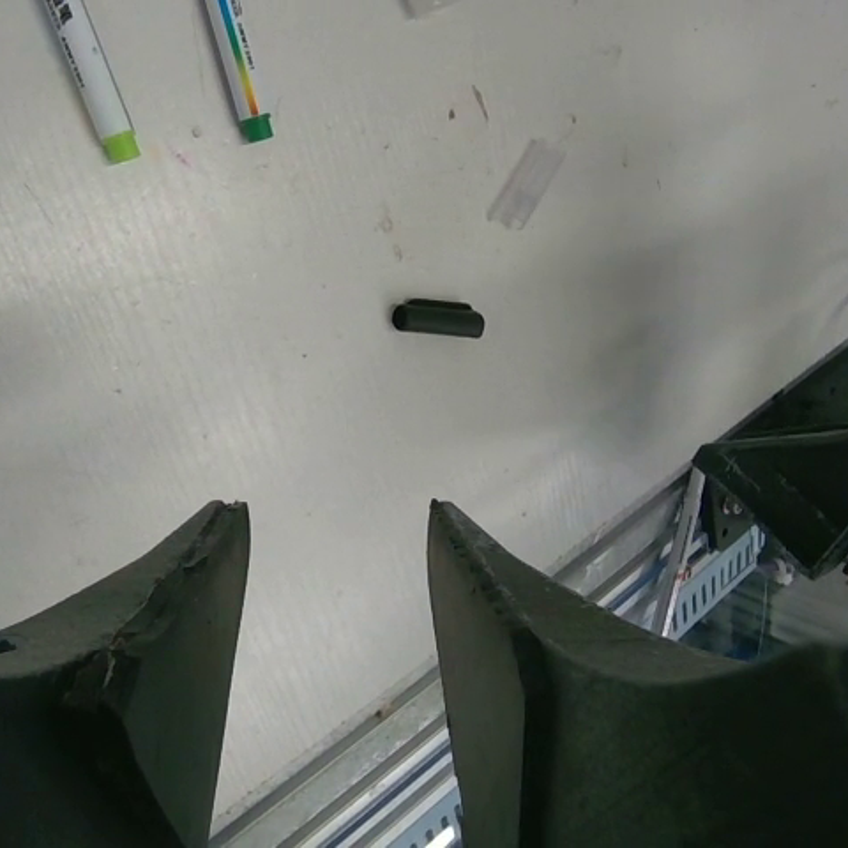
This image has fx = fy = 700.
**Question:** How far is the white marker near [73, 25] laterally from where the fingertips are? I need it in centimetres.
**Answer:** 7.6 cm to the left

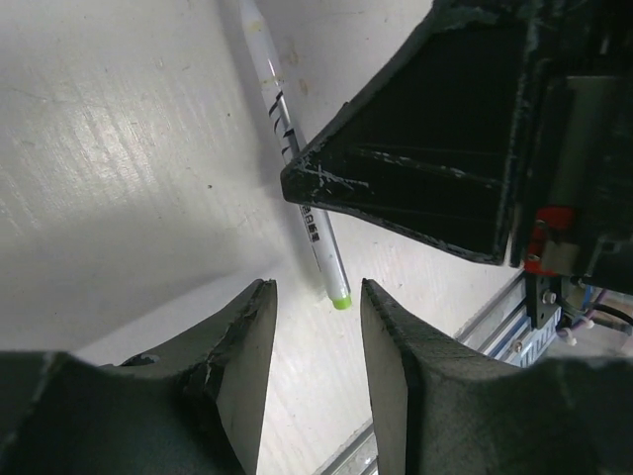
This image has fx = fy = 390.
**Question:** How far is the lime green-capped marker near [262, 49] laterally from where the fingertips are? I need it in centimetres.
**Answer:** 2.1 cm to the left

